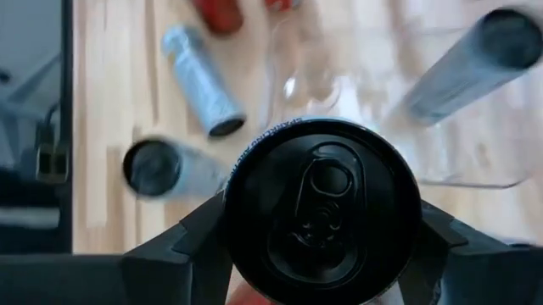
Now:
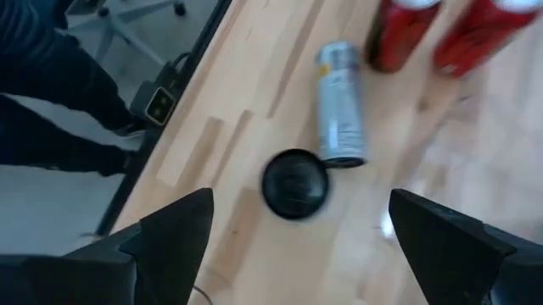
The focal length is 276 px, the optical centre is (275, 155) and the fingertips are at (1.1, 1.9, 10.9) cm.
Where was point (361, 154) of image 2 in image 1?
[230, 116]
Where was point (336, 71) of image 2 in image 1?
[181, 54]
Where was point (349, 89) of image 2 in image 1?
[197, 64]
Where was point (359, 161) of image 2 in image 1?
[236, 121]
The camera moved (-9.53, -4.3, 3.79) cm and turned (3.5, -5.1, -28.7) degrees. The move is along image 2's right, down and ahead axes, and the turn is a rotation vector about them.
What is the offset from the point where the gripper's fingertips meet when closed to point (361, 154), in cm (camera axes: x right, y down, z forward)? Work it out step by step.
Match in image 1: (230, 116)
Lens distortion: small
With the camera's turn undone = (230, 116) rotated by (-3.5, 5.1, 28.7) degrees = (274, 122)
Parallax in x = 274 - 361 = -87 px
Pixels from centre = 274 - 275 = -1 px
Depth = (focal length * move right - pixels from centre * move ahead) / parallax = (276 * (-9.53) - (-1) * 3.79) / (-87) = (-2630.28 - (-3.79)) / (-87) = -2626.49 / (-87) = 30.2 cm
Right of the camera = (x - centre x) * depth / focal length = (361 - 275) * 30.2 / 276 = 9.4 cm
Down from the camera = (y - centre y) * depth / focal length = (154 - 155) * 30.2 / 276 = -0.1 cm
From the fingertips = (right, down, depth) - fingertips = (9.4, -0.1, 30.2) - (1.1, 1.9, 10.9) = (8.3, -2.0, 19.3) cm
Between the fingers? no
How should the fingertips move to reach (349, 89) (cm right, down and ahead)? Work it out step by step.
Match in image 1: (197, 64)
Lens distortion: small
With the camera's turn undone = (197, 64) rotated by (-3.5, 5.1, 28.7) degrees = (270, 63)
Parallax in x = 270 - 349 = -79 px
Pixels from centre = 270 - 275 = -5 px
Depth = (focal length * move right - pixels from centre * move ahead) / parallax = (276 * (-9.53) - (-5) * 3.79) / (-79) = (-2630.28 - (-18.95)) / (-79) = -2611.33 / (-79) = 33.1 cm
Right of the camera = (x - centre x) * depth / focal length = (349 - 275) * 33.1 / 276 = 8.9 cm
Down from the camera = (y - centre y) * depth / focal length = (89 - 155) * 33.1 / 276 = -7.9 cm
From the fingertips = (right, down, depth) - fingertips = (8.9, -7.9, 33.1) - (1.1, 1.9, 10.9) = (7.8, -9.8, 22.2) cm
Between the fingers? no
